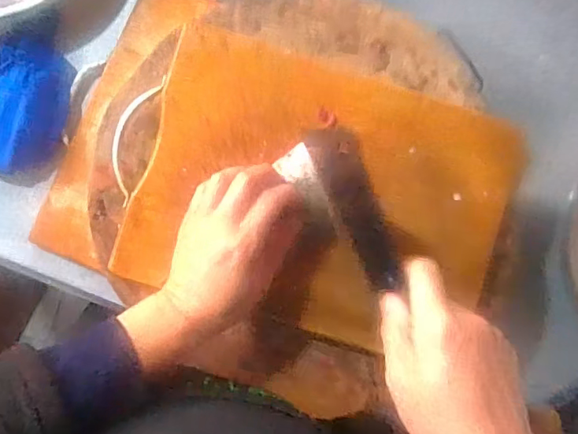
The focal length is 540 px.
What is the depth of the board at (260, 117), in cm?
52.5
